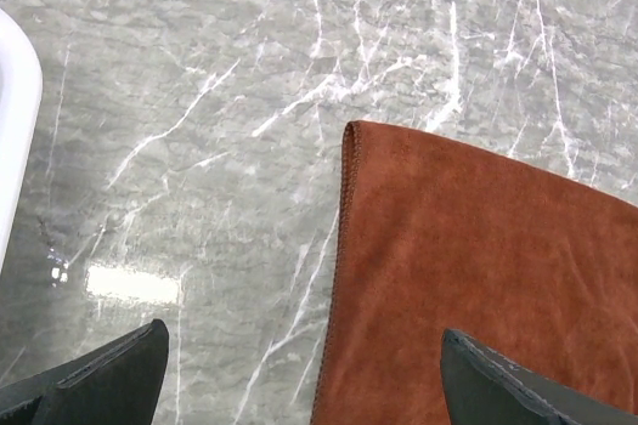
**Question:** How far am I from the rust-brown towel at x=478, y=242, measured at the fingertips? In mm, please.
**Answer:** ~264 mm

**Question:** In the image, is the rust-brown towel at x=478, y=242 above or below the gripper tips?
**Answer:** above

